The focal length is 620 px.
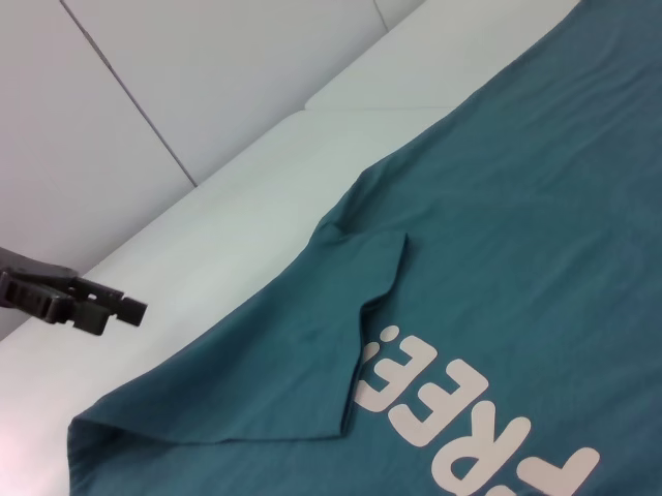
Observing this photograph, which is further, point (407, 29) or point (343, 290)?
point (407, 29)

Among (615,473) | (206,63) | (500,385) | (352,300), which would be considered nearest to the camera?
(615,473)

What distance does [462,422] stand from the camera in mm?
311

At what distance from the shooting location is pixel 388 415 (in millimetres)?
340

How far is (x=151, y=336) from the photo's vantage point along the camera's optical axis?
565 millimetres

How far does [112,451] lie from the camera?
43.8 cm

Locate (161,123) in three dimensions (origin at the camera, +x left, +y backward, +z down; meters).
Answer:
(0.230, -0.830, -0.168)

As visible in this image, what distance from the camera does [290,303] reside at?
0.48 metres

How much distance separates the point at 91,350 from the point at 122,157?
0.30m

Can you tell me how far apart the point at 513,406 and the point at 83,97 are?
2.174 feet

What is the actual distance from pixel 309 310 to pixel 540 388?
19.3 cm

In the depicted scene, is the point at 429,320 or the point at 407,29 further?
the point at 407,29

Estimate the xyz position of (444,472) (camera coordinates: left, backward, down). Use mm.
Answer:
(-50, -294, 103)

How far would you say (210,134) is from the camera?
0.87m

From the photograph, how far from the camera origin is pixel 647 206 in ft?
1.23

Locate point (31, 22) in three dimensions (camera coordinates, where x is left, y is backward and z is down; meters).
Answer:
(0.348, -0.722, -0.262)

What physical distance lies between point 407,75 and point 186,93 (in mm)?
293

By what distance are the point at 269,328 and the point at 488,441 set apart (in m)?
0.21

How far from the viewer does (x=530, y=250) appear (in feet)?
1.29

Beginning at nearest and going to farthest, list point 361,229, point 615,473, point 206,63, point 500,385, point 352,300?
point 615,473
point 500,385
point 352,300
point 361,229
point 206,63

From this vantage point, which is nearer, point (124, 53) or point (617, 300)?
point (617, 300)

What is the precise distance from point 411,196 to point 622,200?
16.8 centimetres

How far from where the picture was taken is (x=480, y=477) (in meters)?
0.28
